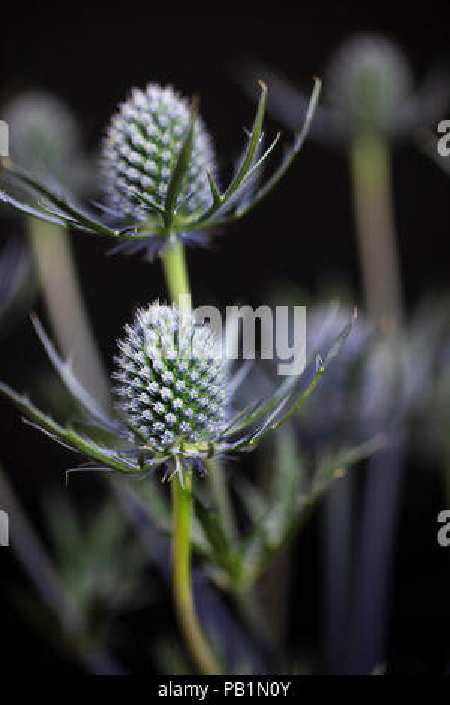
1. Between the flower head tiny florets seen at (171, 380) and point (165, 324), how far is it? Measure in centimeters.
0.8 centimeters
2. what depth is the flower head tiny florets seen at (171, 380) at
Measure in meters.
0.146 meters
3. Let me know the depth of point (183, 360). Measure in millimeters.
147 millimeters
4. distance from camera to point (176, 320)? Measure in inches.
5.8 inches
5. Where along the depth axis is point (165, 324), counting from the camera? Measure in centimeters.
14.6 centimeters
